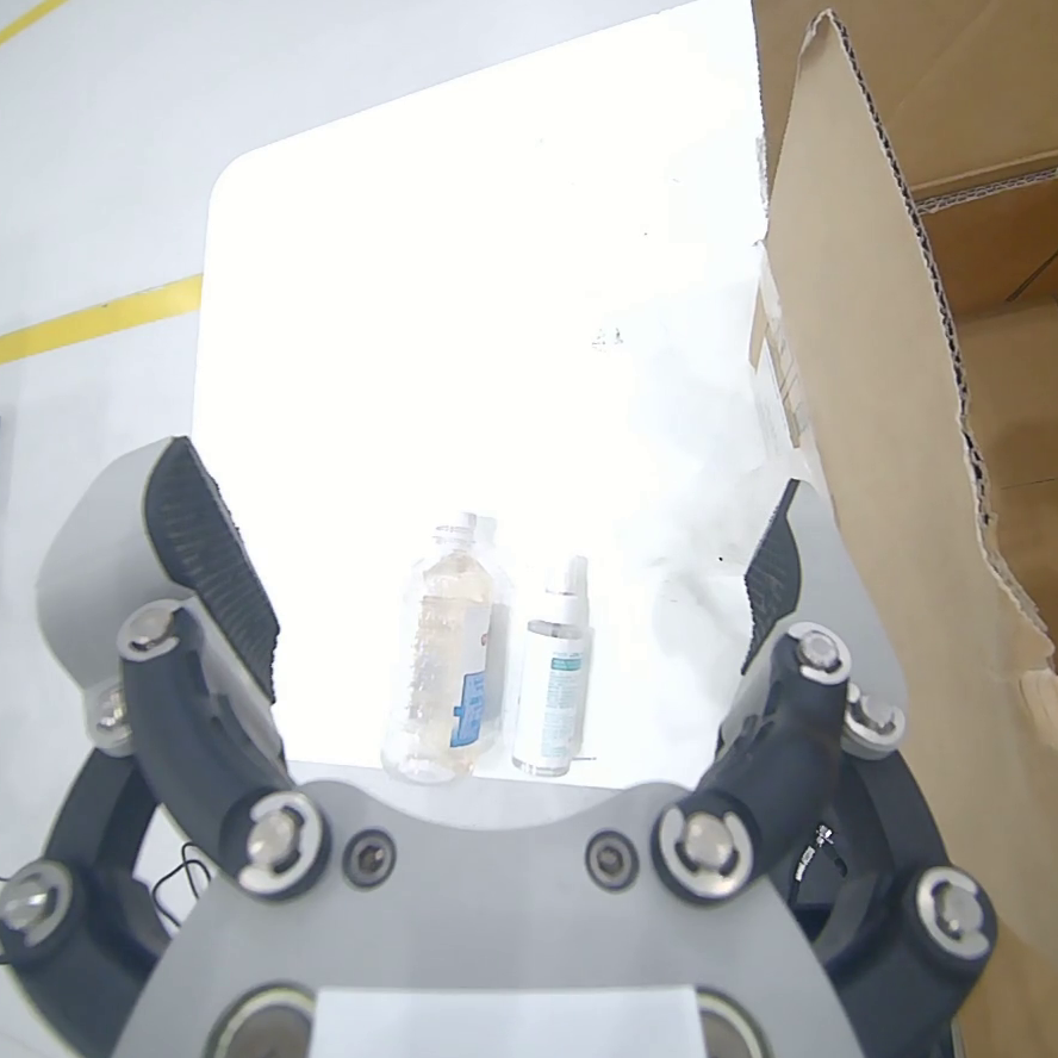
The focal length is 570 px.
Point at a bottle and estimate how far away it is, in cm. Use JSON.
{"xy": [439, 703], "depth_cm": 37.9}
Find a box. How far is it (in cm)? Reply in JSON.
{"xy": [1021, 349], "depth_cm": 33.2}
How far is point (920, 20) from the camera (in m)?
0.184
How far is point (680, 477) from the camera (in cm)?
38.3
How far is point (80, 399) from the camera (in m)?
1.511
